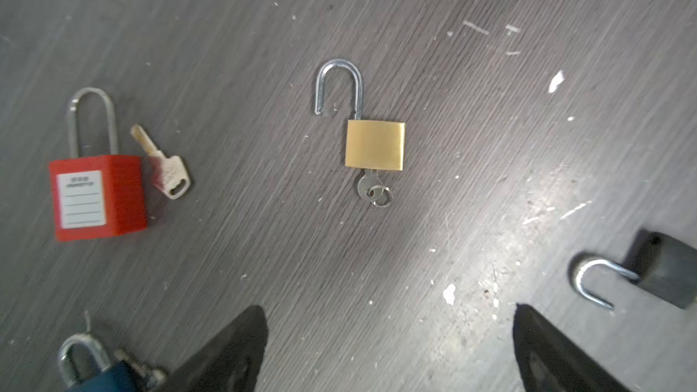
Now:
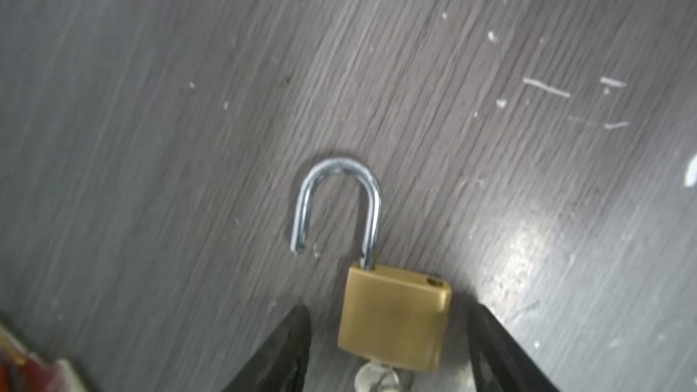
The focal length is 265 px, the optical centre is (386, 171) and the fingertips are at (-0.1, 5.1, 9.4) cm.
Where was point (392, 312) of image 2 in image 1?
[375, 137]
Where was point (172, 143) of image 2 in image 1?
[260, 35]
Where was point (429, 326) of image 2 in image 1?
[396, 142]
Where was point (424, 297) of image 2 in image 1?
[391, 127]
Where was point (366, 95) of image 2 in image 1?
[374, 21]
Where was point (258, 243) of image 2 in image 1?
[302, 99]
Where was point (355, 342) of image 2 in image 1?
[355, 159]
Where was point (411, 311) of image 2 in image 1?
[385, 135]
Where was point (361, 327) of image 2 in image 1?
[357, 150]
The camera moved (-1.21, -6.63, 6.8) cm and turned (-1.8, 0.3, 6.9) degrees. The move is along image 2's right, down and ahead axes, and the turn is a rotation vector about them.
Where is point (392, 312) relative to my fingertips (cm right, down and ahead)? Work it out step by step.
Same point in image 1: (375, 137)
Lens distortion: small
Without the rotation = (375, 137) rotated by (1.8, -0.3, -6.9) degrees = (369, 130)
Disparity in y = 130 - 312 = -182 px
Pixels from centre = 130 - 171 = -41 px
Depth = (focal length * move down - pixels from centre * move ahead) / disparity = (265 * (-6.63) - (-41) * 6.8) / (-182) = (-1756.95 - (-278.8)) / (-182) = -1478.15 / (-182) = 8.1 cm
Right of the camera ~ 0.2 cm
Down from the camera ~ 4.1 cm
Offset = (right, down, depth) - fingertips = (0.2, 4.1, 8.1) - (-0.1, 5.1, 9.4) = (0.3, -1.0, -1.3) cm
Is that point where the fingertips would close? maybe
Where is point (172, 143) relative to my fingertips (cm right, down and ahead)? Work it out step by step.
Same point in image 1: (260, 35)
Lens distortion: small, but non-square pixels can throw off triangulation
Depth ~ 9.7 cm
Right of the camera = (x - centre x) * depth / focal length = (172 - 386) * 9.7 / 265 = -7.8 cm
Down from the camera = (y - centre y) * depth / focal length = (143 - 171) * 9.7 / 265 = -1.0 cm
Offset = (right, down, depth) - fingertips = (-7.8, -1.0, 9.7) - (-0.1, 5.1, 9.4) = (-7.7, -6.1, 0.3) cm
Is that point where the fingertips would close? no
